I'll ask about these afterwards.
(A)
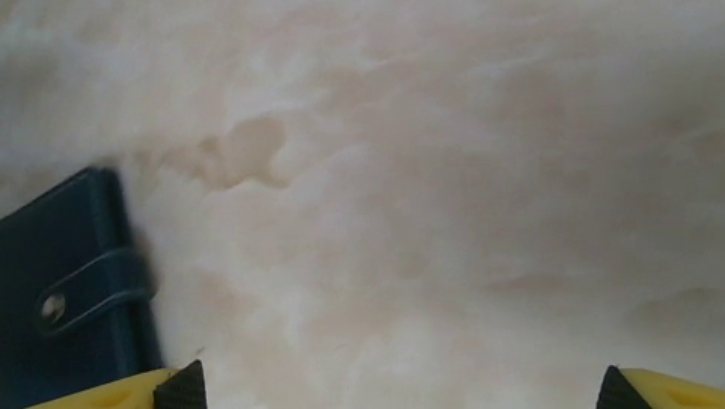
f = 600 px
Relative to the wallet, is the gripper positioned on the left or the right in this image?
right
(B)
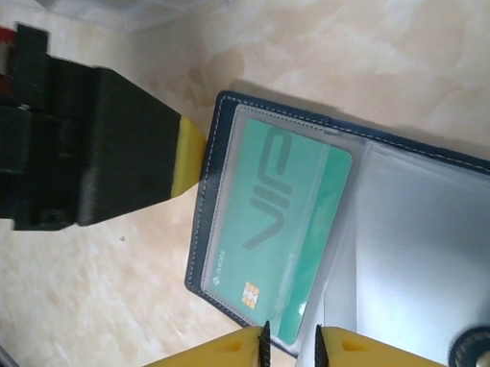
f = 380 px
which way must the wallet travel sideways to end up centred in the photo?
left
